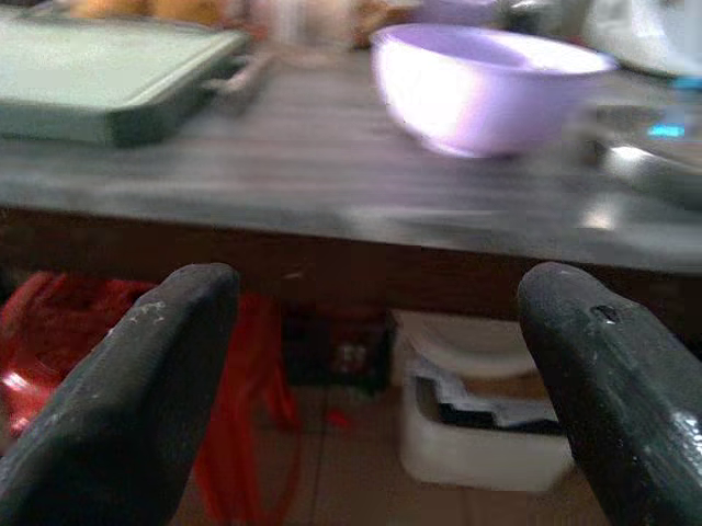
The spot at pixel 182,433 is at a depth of 2.7 inches.
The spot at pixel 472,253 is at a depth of 9.1 inches.
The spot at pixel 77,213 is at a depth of 8.9 inches.
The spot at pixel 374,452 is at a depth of 35.0 inches.
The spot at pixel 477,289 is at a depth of 9.7 inches.
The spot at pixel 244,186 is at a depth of 9.0 inches.
